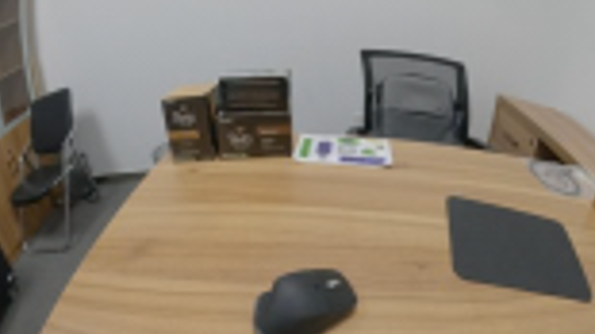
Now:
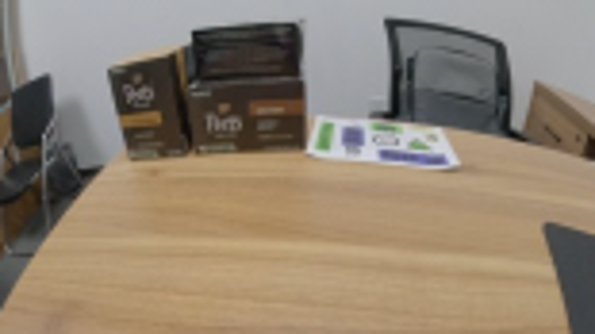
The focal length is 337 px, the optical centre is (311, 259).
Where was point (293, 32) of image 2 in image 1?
[284, 82]
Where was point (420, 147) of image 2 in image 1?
[369, 153]
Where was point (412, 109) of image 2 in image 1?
[380, 125]
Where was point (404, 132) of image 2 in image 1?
[361, 144]
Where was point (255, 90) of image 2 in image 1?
[260, 118]
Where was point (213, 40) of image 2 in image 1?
[233, 84]
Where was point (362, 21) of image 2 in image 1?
[347, 47]
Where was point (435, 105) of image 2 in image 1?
[399, 121]
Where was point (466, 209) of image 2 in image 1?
[391, 189]
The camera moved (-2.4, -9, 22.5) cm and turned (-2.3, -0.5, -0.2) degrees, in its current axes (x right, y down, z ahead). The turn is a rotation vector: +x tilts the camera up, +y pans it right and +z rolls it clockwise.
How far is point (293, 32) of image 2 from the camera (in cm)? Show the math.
Same point in image 1: (284, 82)
Lens distortion: too large to triangulate
Estimated depth ≈ 31.4 cm
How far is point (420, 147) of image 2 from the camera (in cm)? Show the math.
Same point in image 1: (369, 153)
Lens distortion: too large to triangulate
Estimated depth ≈ 43.3 cm
